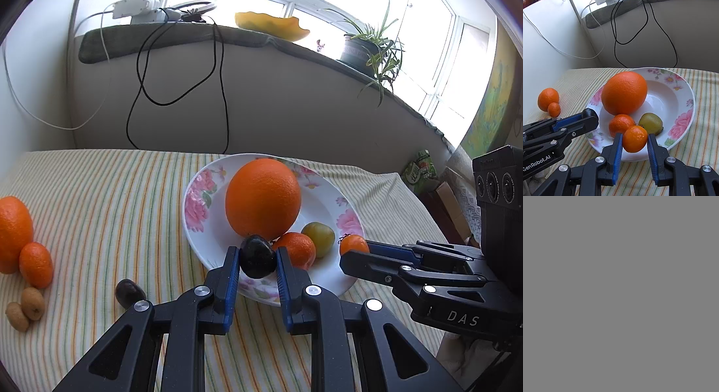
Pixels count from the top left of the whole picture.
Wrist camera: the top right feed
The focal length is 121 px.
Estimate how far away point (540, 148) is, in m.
0.080
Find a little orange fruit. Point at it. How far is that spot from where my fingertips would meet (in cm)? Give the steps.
Where the fingertips would meet: at (634, 139), depth: about 12.9 cm
Little orange fruit: at (635, 139), depth: about 10.7 cm
Forward = object depth - fingertip depth = 10.7 - 12.9 = -2.2 cm
Right of the fingertips: about 0.1 cm
Down from the fingertips: about -0.7 cm
Total distance = sqrt(forward^2 + right^2 + down^2) = sqrt((-2.2)^2 + 0.1^2 + (-0.7)^2) = 2.3 cm
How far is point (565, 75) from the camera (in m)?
0.433
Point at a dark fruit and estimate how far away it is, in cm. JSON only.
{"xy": [589, 112], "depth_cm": 15.3}
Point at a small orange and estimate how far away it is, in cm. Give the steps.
Location: (621, 125)
Edge pixels: (609, 132), (630, 117)
Span in pixels = sqrt((630 - 609)^2 + (132 - 117)^2) = 26 px
Actual span: about 3.5 cm
Distance from the camera = focal length * actual span / span in pixels = 121 * 3.5 / 26 = 16.3 cm
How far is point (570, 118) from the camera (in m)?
0.153
